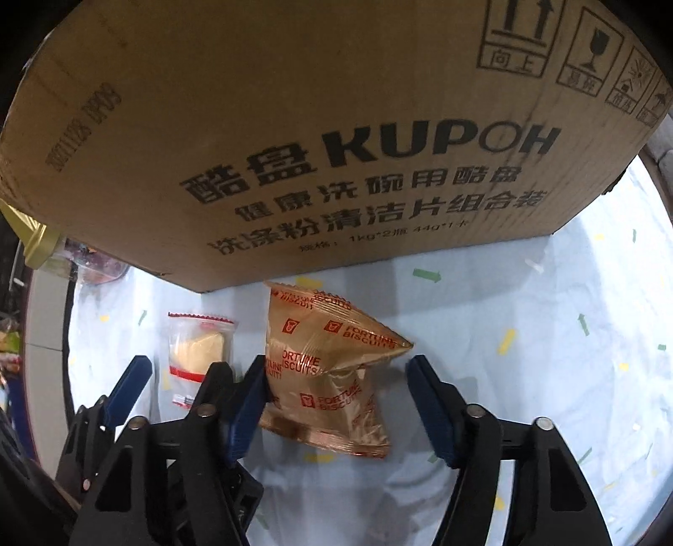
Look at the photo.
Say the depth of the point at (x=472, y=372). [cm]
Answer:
approximately 10.5 cm
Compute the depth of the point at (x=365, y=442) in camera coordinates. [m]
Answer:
approximately 0.099 m
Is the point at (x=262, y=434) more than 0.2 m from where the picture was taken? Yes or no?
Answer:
no
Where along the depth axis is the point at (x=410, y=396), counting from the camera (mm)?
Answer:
approximately 108 mm
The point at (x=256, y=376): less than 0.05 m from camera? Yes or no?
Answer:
no
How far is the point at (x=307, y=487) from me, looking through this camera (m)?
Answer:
approximately 0.103 m
